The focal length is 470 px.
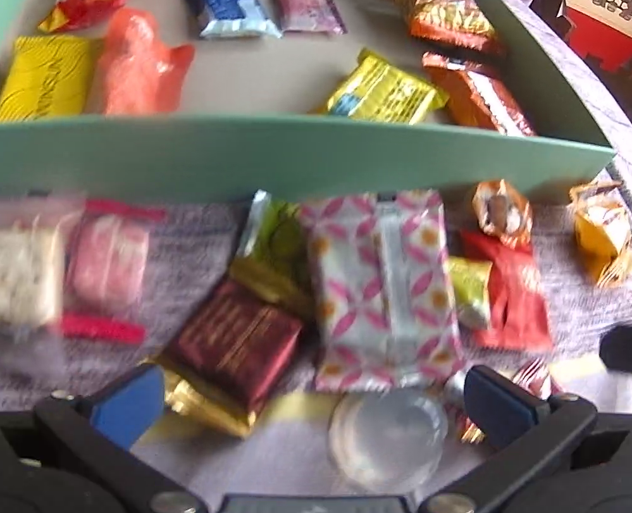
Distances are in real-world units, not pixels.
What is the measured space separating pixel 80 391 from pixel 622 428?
17.8 cm

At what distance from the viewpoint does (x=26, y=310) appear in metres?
0.15

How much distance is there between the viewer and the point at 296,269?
0.684 feet

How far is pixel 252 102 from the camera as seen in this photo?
264mm

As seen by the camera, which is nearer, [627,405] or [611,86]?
[627,405]

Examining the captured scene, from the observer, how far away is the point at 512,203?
0.822ft

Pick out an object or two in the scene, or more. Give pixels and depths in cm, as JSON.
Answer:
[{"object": "maroon snack", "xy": [238, 348], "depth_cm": 17.9}]

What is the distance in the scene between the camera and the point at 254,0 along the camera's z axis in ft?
1.00

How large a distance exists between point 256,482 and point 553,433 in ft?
0.38

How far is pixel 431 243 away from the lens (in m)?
0.20

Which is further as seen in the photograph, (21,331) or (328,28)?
(328,28)

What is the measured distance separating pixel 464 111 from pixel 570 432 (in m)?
0.26

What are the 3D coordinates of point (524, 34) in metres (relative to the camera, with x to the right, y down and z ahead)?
(0.164, -0.174, 0.315)

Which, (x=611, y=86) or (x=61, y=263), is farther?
(x=611, y=86)

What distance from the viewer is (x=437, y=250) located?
0.20 meters

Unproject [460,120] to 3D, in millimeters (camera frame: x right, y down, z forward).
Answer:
(97, -91, 295)

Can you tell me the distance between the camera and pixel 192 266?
20.3 centimetres

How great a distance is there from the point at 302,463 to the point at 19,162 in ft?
0.55
